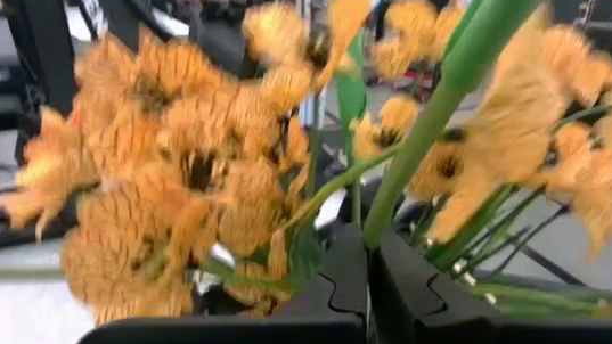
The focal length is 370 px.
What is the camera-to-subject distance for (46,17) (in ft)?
1.184

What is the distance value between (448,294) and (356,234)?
34 millimetres

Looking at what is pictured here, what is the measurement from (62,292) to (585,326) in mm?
467

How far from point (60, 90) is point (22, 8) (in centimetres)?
7.5

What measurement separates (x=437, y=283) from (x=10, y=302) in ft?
1.503

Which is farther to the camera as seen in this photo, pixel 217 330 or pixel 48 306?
pixel 48 306

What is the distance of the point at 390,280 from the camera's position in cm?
7.2

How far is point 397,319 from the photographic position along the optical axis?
0.226ft

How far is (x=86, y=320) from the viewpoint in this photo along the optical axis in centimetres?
35.9

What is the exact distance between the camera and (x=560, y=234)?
1909 mm

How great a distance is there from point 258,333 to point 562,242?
2304mm

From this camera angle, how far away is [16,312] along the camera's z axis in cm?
36.8

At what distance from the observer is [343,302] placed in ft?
0.200

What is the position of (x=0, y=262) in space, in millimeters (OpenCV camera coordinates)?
(-341, 102, 430)

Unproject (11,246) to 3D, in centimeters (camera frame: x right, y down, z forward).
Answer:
(-34.7, 8.9, 45.4)

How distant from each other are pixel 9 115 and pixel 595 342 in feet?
2.946

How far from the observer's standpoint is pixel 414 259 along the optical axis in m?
0.078

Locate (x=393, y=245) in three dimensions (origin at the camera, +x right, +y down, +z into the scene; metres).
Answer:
(0.021, 0.018, 0.086)

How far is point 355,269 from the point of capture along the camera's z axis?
73mm

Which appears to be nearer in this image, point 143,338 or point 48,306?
point 143,338
